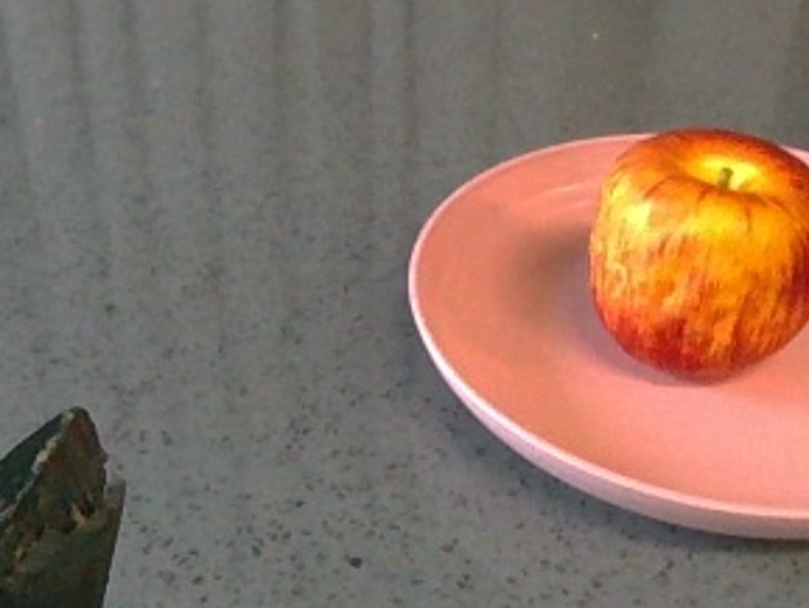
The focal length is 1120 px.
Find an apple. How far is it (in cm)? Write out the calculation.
Pixel: (712, 231)
Endpoints: (678, 373), (738, 134)
Apparent size = √((738 − 678)² + (373 − 134)²) = 246 px
Real size ≈ 7.3 cm
Depth = focal length × real size / apparent size = 1120 × 7.3 / 246 = 33.2 cm
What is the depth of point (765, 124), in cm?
51.1
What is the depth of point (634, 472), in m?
0.307
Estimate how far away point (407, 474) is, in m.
0.309
